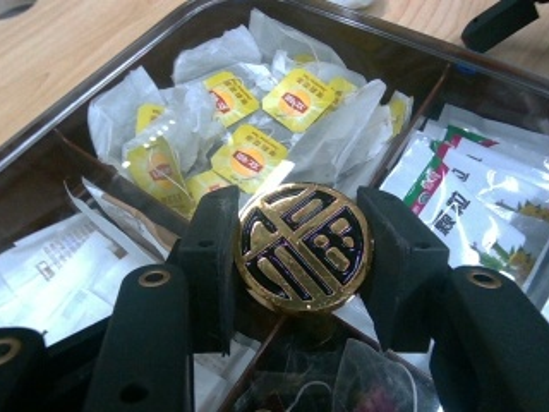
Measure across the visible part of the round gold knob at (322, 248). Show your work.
Real size ≈ 3.0 cm
Opposite edges: (237, 248), (371, 248)
Apparent size = 371 − 237 = 134 px
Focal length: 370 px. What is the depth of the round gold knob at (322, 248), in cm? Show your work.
Distance from the camera = focal length × real size / apparent size = 370 × 3.0 / 134 = 8.3 cm
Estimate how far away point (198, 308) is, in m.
0.076
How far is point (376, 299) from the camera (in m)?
0.085
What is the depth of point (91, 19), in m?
0.291
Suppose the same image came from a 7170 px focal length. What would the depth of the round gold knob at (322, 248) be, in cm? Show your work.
Distance from the camera = focal length × real size / apparent size = 7170 × 3.0 / 134 = 160.5 cm
